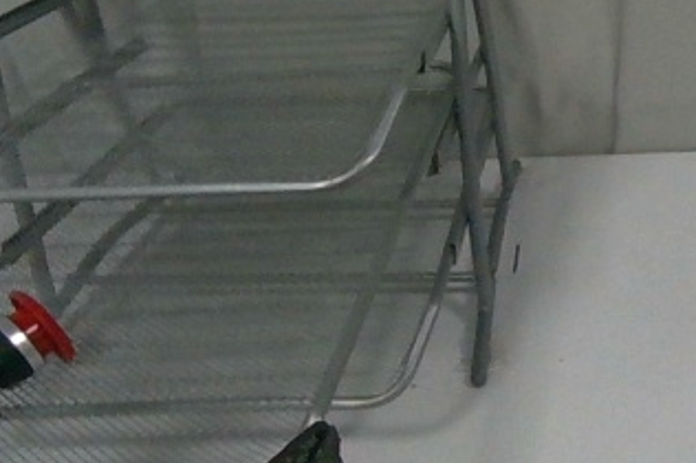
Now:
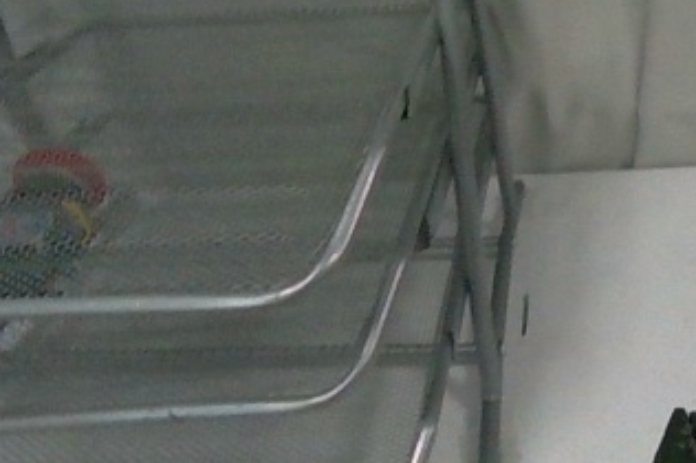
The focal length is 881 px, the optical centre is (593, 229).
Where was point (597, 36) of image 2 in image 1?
[581, 38]
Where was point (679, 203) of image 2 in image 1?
[649, 179]
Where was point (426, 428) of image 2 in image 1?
[433, 306]
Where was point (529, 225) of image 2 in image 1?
[524, 195]
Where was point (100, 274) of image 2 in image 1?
[206, 175]
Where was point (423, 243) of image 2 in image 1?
[434, 169]
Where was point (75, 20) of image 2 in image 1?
[161, 20]
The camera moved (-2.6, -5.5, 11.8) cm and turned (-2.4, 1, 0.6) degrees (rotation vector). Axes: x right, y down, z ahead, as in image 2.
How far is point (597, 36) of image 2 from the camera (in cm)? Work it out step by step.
Same point in image 1: (581, 38)
Lens distortion: small
Corrected for the turn = (581, 38) rotated by (2.4, -1, -0.6) degrees = (563, -1)
Shift in y = -1 - 36 = -37 px
Pixels from centre = -1 - 229 = -230 px
Depth = (focal length · move down - pixels from centre · move ahead) / shift = (881 · (-5.5) - (-230) · 11.8) / (-37) = (-4845.5 - (-2714)) / (-37) = -2131.5 / (-37) = 57.6 cm
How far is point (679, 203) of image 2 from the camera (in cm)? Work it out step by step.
Same point in image 1: (649, 179)
Lens distortion: small
Corrected for the turn = (649, 179) rotated by (2.4, -1, -0.6) degrees = (633, 141)
Shift in y = 141 - 203 = -62 px
Pixels from centre = 141 - 229 = -88 px
Depth = (focal length · move down - pixels from centre · move ahead) / shift = (881 · (-5.5) - (-88) · 11.8) / (-62) = (-4845.5 - (-1038.4)) / (-62) = -3807.1 / (-62) = 61.4 cm
